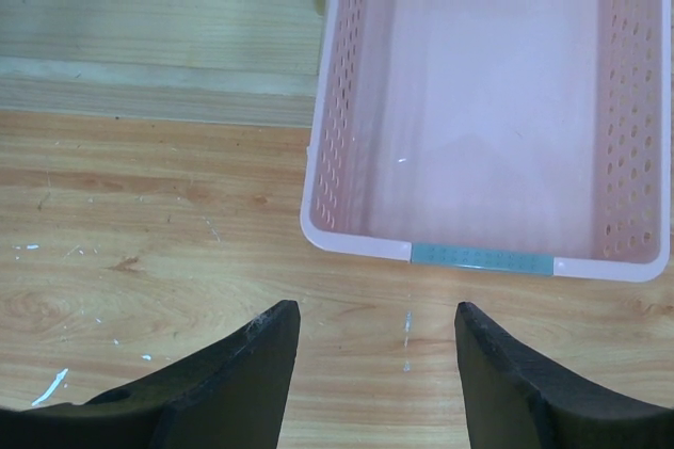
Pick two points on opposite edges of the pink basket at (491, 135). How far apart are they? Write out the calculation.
Physical size ≈ 20.8 cm
Edges: (311, 140), (670, 140)
Size in the image = 670 - 311 = 359 px
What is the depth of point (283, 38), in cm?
36.6
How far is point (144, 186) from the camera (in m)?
0.35
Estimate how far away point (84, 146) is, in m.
0.36
